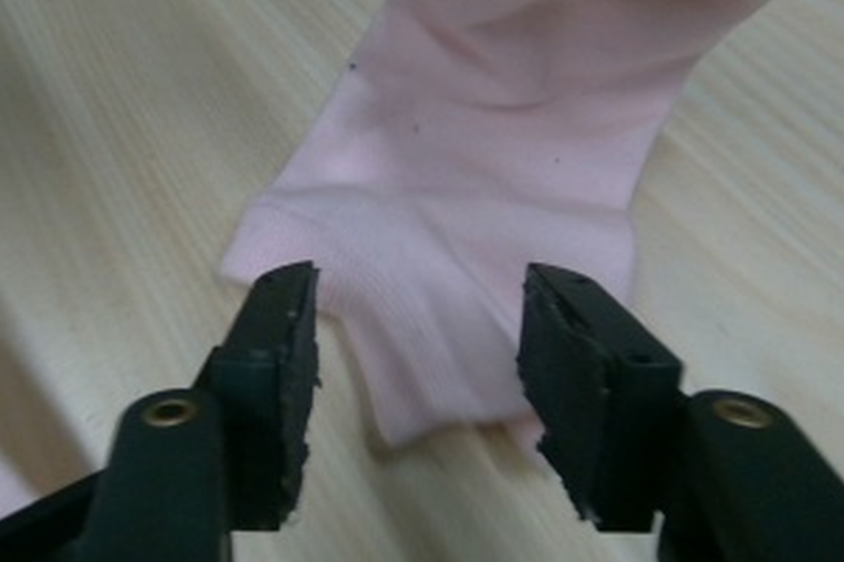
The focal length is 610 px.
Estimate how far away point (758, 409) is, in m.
0.066
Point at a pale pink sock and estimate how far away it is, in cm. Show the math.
Location: (462, 171)
Opposite edges: (365, 41), (627, 207)
Size in pixels = sqrt((627 - 365)^2 + (207 - 41)^2) = 310 px
Actual size ≈ 8.0 cm
Depth = focal length * actual size / size in pixels = 610 * 8.0 / 310 = 15.7 cm
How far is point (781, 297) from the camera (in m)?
0.139
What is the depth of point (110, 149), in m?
0.159
